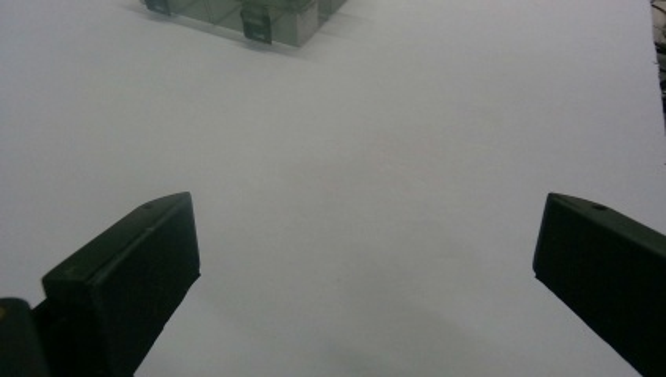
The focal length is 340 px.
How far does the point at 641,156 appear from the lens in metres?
0.233

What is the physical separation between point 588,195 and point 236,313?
22.2cm

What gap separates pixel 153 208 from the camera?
0.080 metres

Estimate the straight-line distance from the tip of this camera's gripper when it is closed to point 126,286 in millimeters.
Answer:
69

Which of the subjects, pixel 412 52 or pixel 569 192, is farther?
pixel 412 52

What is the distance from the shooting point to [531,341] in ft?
0.539

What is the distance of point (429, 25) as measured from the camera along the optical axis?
33.2cm

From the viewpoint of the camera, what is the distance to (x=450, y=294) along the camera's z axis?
0.177 m

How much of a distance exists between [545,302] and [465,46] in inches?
9.17

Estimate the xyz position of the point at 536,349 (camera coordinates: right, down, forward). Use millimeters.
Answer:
(98, 77, 162)

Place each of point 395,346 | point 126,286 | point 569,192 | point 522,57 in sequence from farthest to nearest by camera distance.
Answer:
point 522,57 → point 569,192 → point 395,346 → point 126,286

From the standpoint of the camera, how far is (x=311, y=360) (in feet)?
0.522

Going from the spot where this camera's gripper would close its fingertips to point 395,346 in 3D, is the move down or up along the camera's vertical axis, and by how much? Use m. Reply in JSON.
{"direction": "down", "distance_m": 0.069}

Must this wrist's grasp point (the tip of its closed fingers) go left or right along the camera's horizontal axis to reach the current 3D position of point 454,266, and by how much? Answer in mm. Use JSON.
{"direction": "right", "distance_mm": 58}

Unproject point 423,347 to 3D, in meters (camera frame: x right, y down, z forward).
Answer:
(0.043, 0.077, 0.163)

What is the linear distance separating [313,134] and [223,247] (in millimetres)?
101

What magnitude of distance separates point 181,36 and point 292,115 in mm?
157

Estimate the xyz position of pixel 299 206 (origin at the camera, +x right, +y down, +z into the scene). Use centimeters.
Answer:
(-2.0, 1.1, 20.8)

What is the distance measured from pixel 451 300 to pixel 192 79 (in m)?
0.255

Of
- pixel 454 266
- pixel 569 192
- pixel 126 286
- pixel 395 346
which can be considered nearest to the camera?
pixel 126 286

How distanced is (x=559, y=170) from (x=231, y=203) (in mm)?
215

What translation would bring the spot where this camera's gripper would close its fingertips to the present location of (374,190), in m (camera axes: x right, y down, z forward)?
(0.018, -0.005, 0.103)

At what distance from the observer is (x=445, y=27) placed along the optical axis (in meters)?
0.330

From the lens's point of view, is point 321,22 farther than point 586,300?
Yes

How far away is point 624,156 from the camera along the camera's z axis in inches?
9.18

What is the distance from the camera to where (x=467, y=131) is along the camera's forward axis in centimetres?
24.7

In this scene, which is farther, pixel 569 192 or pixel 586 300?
pixel 569 192
